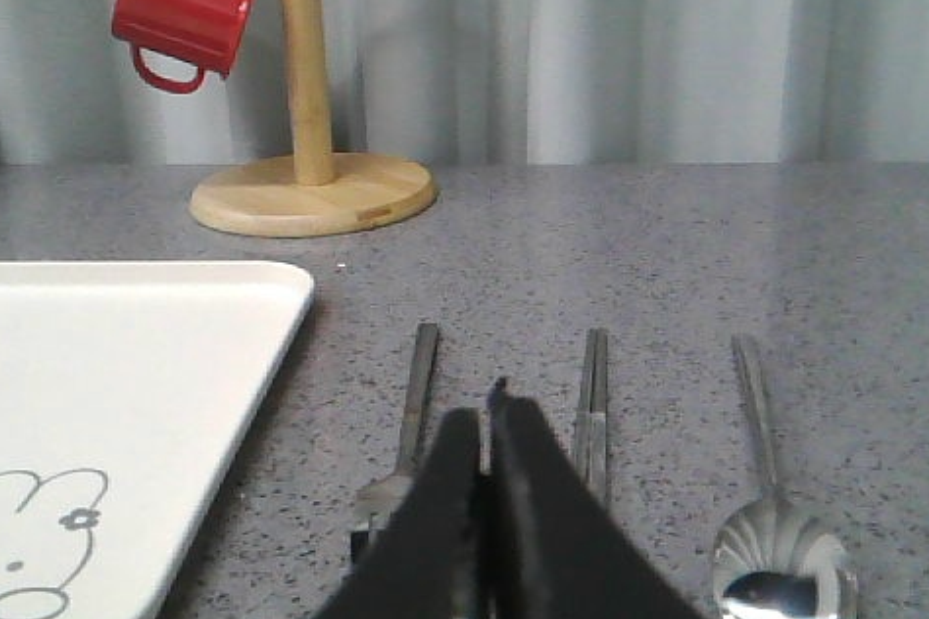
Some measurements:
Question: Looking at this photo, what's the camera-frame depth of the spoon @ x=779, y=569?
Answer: 25.9cm.

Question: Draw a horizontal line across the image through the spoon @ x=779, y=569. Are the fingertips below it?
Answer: No.

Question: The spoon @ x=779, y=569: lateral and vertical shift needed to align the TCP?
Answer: 7.8cm right, then 10.9cm down.

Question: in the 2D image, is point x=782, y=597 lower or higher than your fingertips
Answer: Lower.

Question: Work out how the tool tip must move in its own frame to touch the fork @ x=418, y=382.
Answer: 2.6cm left, then 12.2cm down, then 22.8cm forward.

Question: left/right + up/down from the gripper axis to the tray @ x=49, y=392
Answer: 16.7cm left, then 12.4cm down.

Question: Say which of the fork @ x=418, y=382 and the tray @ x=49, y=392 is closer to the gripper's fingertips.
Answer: The fork.

